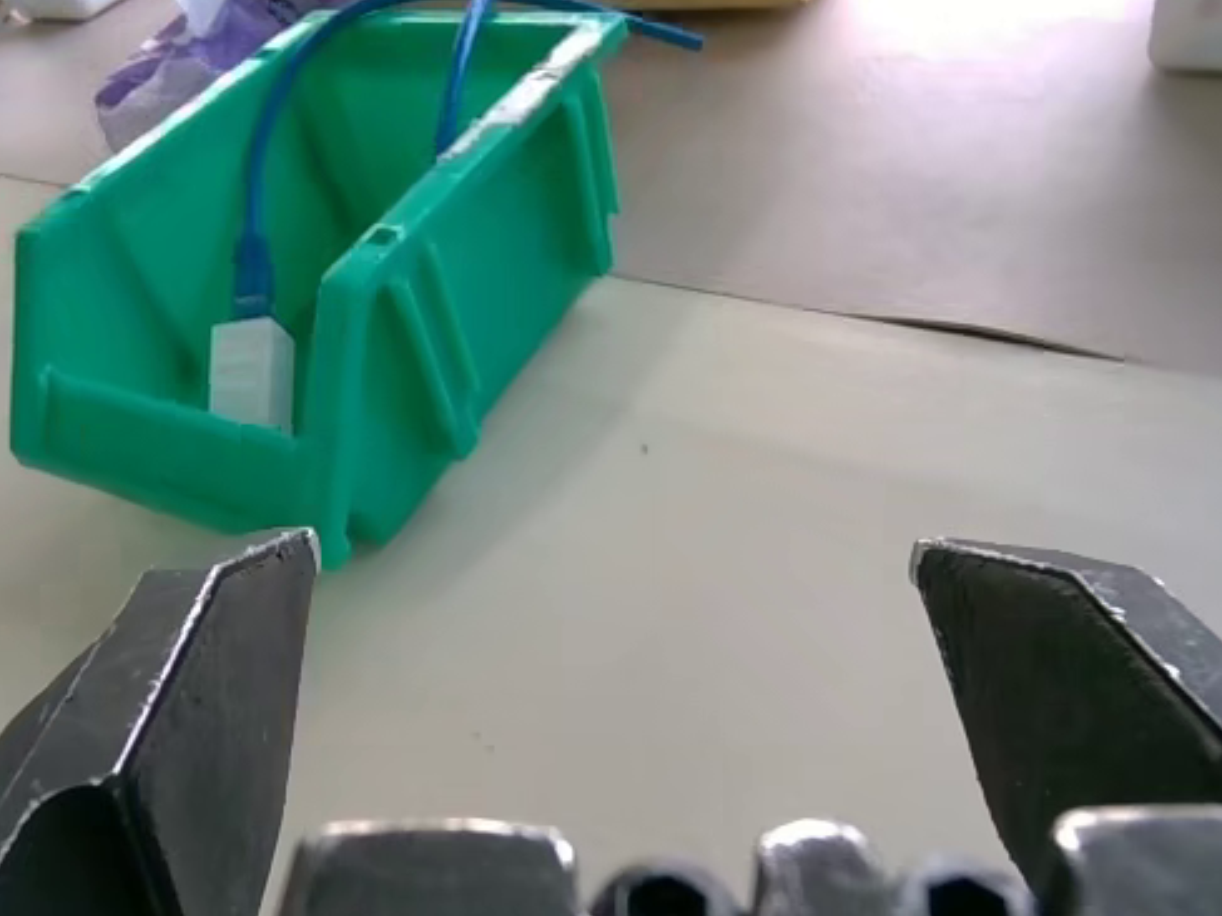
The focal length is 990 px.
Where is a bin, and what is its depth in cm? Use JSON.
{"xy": [430, 269], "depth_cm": 23.6}
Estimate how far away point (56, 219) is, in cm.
27.0
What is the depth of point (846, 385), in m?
0.280
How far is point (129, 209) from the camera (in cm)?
28.8
